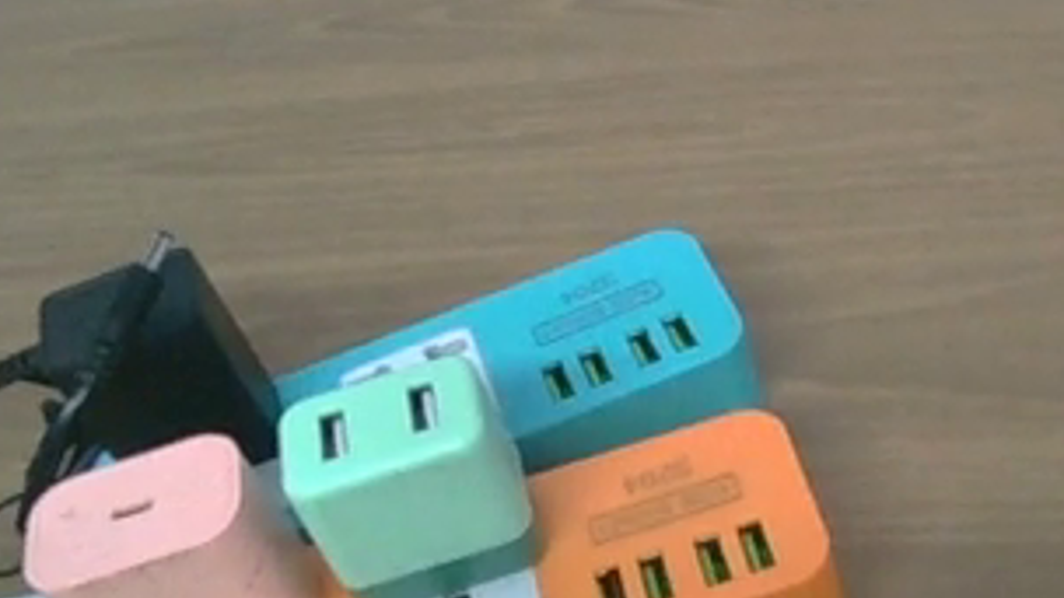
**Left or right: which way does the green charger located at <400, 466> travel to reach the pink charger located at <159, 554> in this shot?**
left

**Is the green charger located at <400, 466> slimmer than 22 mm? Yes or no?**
No.

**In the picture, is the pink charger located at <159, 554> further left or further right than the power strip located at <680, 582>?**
left

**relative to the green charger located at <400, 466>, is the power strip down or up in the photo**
down

